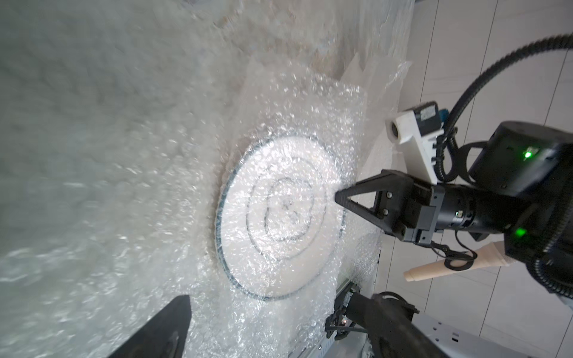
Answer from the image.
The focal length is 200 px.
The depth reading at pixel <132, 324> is 14.0 cm.
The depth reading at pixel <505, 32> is 47.5 cm.
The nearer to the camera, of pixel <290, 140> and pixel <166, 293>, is pixel <166, 293>.
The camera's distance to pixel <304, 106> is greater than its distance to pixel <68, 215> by 12.7 cm.
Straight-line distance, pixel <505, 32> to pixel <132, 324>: 83.5 cm.
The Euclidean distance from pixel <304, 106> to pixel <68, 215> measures 21.4 cm.
